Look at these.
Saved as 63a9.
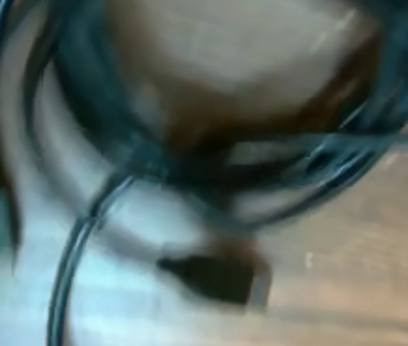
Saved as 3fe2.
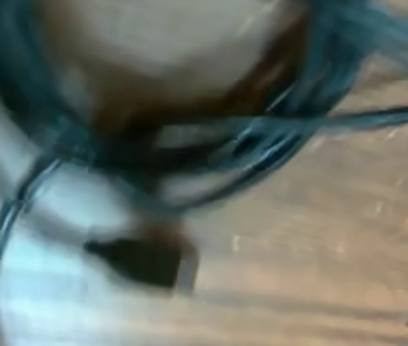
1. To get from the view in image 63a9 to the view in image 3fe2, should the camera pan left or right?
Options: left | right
right
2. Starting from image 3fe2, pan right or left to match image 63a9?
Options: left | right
left
